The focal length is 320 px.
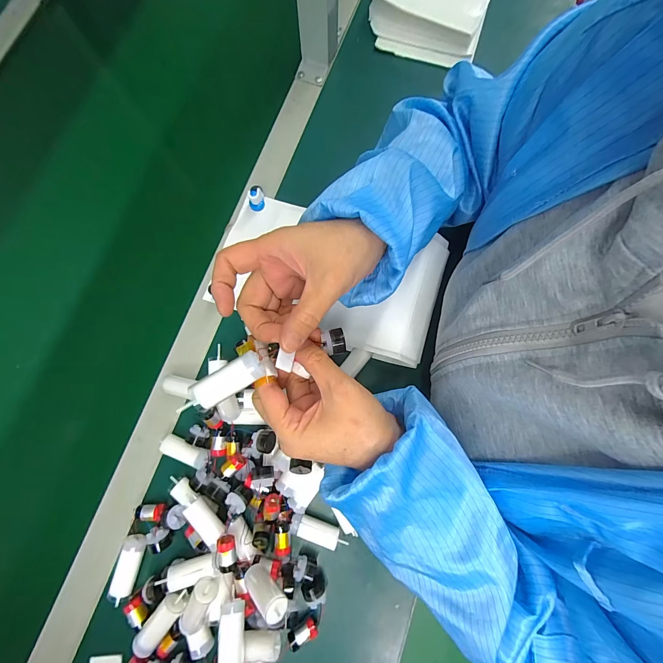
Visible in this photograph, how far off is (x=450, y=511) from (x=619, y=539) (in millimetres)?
89

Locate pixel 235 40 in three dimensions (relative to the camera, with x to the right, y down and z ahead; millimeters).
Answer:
(-209, -637, 700)

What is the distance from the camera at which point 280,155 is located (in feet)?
1.38

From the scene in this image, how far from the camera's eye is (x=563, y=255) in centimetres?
19.4

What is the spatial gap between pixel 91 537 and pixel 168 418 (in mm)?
142

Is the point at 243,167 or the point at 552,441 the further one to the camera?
the point at 243,167

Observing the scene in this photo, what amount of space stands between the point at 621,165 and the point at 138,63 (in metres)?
0.96

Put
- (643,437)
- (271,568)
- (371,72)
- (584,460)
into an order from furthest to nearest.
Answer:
(371,72) > (271,568) > (584,460) > (643,437)

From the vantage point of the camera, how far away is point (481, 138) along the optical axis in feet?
0.93

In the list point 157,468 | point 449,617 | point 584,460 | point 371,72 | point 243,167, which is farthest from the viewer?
point 243,167

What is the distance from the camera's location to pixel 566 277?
0.20 metres

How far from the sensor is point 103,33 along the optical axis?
2.176ft

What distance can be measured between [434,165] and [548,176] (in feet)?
0.32

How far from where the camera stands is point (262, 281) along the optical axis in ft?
0.80

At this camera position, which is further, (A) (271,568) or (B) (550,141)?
(A) (271,568)

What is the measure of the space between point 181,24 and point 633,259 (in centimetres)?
90.3

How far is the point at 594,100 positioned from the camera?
0.586ft

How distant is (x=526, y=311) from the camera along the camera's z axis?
0.22 metres

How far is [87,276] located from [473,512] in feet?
2.81

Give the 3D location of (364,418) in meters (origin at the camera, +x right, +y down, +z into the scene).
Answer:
(0.022, 0.060, 0.219)

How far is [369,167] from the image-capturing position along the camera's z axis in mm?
263

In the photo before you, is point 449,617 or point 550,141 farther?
point 449,617

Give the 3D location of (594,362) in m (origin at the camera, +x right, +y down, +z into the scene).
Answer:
(0.149, 0.018, 0.182)
